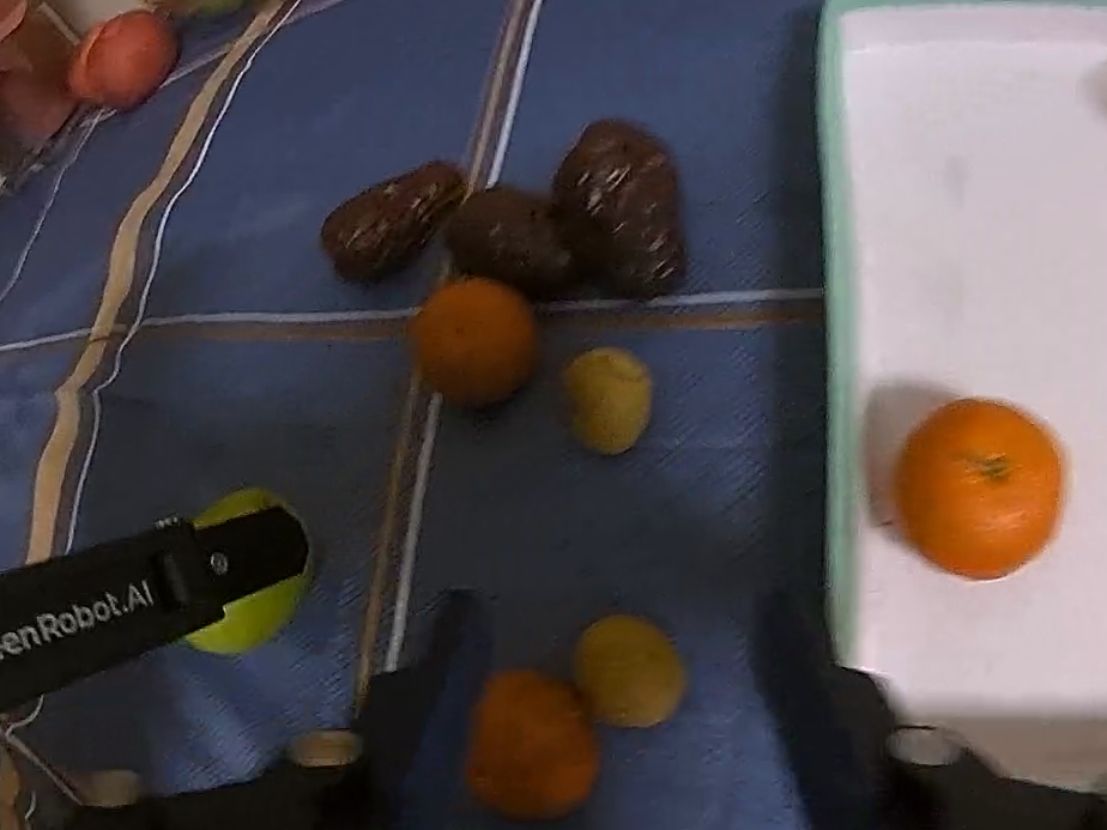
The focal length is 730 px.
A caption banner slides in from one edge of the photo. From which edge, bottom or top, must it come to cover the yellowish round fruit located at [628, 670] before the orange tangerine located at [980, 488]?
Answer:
bottom
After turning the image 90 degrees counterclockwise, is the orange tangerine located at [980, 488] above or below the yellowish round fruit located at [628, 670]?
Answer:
above
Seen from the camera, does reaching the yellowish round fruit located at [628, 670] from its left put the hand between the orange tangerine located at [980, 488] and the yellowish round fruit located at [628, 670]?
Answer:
no
